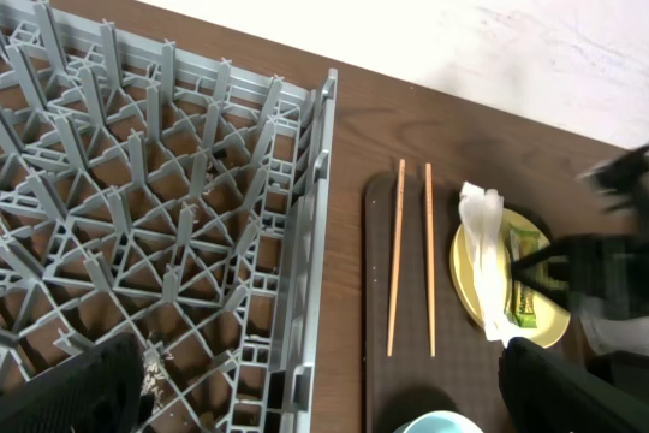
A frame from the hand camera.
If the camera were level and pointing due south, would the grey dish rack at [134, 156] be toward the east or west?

east

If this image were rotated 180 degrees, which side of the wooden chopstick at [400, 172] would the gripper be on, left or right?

right

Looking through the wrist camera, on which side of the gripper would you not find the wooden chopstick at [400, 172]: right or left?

left

